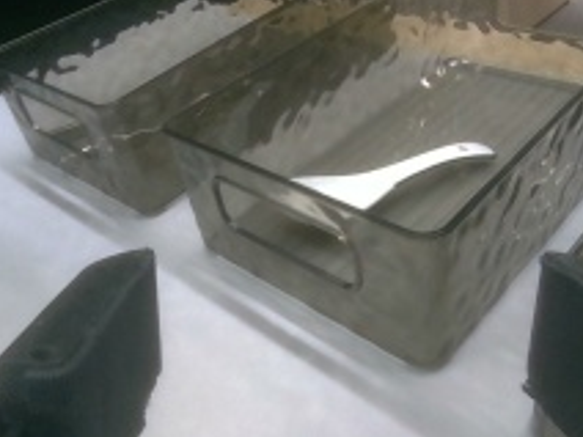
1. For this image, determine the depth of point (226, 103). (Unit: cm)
30.9
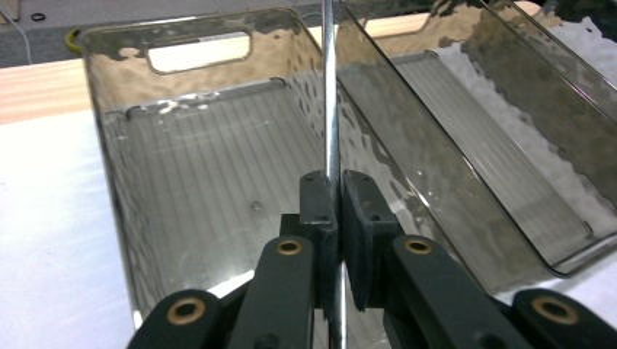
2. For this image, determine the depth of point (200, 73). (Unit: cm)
27.7
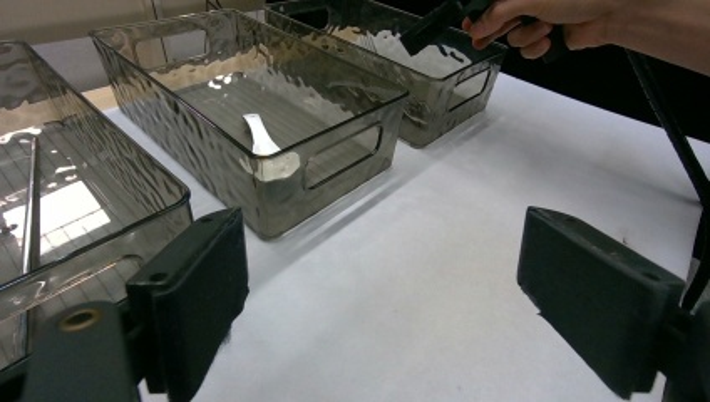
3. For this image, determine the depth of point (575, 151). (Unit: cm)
40.3
